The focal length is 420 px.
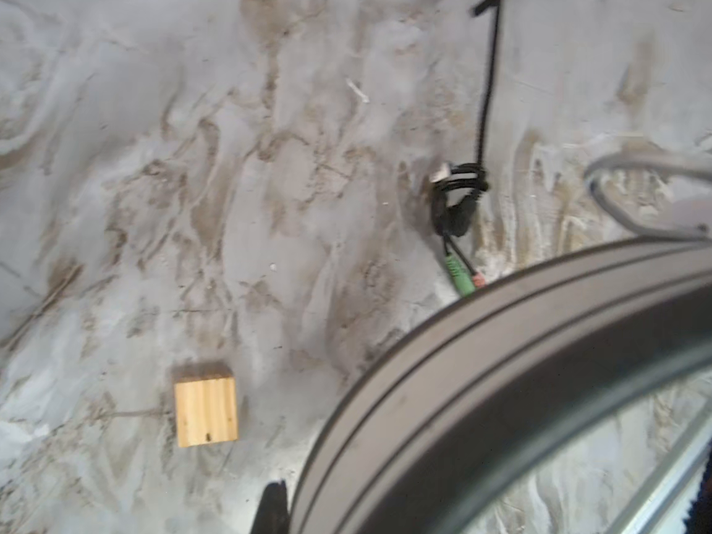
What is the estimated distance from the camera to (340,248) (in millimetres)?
244

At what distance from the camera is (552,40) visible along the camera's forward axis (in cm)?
29.6

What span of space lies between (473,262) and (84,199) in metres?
0.23

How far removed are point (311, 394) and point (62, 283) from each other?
0.14 m

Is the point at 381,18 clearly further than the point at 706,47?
No

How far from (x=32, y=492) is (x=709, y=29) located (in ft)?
1.69

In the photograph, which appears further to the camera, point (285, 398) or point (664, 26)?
point (664, 26)

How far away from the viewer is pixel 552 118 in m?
0.29

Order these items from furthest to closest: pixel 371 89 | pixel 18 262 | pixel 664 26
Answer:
1. pixel 664 26
2. pixel 371 89
3. pixel 18 262

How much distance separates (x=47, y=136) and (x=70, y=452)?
15.2cm

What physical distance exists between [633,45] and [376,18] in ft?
0.62

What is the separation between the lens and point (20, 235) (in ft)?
0.63

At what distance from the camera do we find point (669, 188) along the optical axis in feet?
1.06

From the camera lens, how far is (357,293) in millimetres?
246

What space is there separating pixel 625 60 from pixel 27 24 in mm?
371

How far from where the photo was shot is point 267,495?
8.4cm

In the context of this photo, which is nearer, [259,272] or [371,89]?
[259,272]

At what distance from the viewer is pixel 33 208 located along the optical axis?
0.636ft

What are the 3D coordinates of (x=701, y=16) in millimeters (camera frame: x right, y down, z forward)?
(246, -169, 337)

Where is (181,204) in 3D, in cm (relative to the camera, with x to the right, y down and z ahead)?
(-9.6, -3.1, 21.7)

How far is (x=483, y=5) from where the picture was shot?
0.28 metres

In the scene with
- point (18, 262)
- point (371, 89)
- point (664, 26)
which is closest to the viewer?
point (18, 262)

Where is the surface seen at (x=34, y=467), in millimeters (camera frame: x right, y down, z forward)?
(-161, 94, 189)
